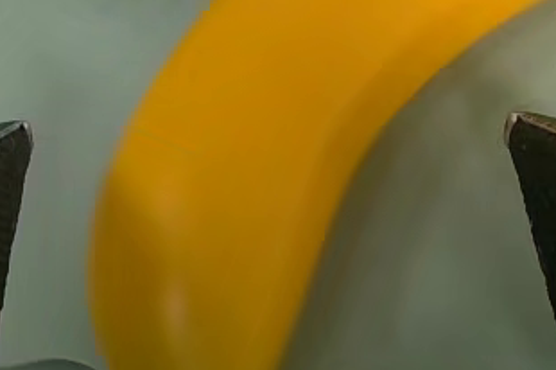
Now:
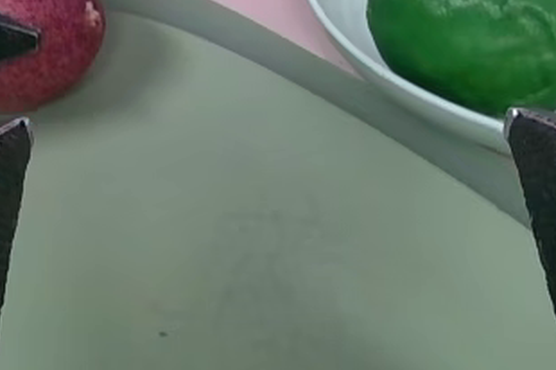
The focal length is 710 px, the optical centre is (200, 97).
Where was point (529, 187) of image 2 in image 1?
on the gripper
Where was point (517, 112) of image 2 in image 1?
on the gripper
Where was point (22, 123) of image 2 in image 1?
on the gripper
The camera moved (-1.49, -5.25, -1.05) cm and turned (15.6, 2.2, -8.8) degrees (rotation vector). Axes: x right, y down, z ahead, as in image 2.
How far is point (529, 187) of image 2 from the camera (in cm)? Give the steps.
Match in image 1: it moves with the camera, so can't triangulate
Depth ~ 9.6 cm
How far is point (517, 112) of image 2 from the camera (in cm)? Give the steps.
Match in image 1: it moves with the camera, so can't triangulate
Depth ~ 10.0 cm
